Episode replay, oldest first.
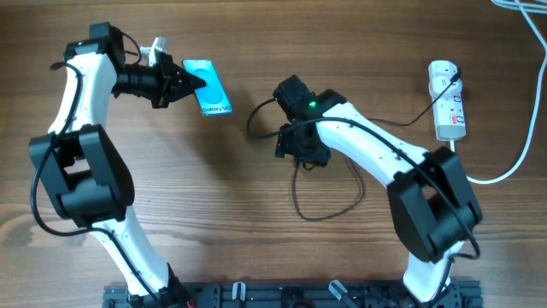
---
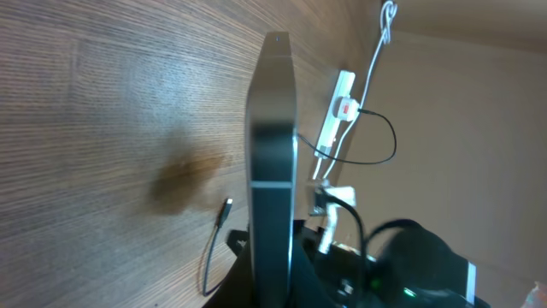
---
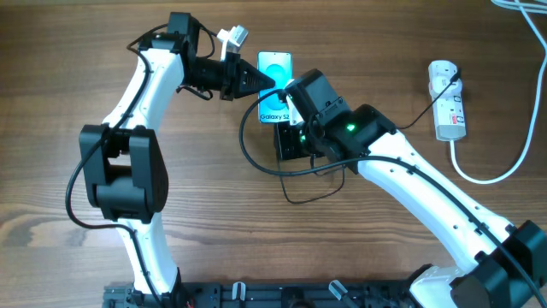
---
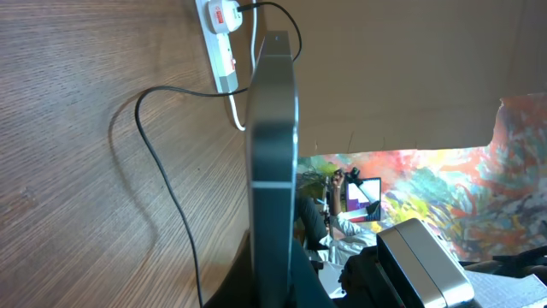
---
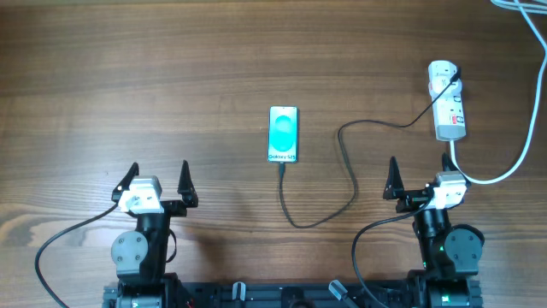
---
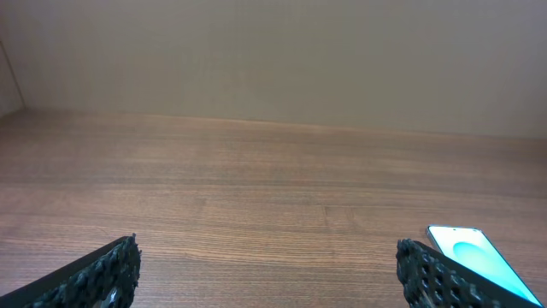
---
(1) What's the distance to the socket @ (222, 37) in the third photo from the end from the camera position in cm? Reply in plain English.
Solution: Its depth is about 46.4 cm.
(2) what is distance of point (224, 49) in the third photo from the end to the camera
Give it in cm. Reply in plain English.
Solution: About 46.8 cm.
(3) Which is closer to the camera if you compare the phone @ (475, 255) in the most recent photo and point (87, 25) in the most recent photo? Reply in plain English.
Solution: The phone @ (475, 255) in the most recent photo is nearer the lens.
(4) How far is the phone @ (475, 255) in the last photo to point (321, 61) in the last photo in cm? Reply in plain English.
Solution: About 41.3 cm.
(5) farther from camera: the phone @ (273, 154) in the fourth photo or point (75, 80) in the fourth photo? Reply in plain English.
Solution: I think point (75, 80) in the fourth photo.
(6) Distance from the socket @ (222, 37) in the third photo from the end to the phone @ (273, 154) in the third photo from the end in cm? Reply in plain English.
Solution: I'd say 46.4 cm.
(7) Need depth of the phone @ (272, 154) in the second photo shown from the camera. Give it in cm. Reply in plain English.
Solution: About 5.2 cm from the camera.
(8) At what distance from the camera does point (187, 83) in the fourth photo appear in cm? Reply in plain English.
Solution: Around 40.1 cm.
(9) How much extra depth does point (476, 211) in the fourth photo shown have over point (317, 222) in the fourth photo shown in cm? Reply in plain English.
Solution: It's 60.6 cm deeper.
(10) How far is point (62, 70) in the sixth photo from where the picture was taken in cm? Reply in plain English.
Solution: About 57.0 cm from the camera.
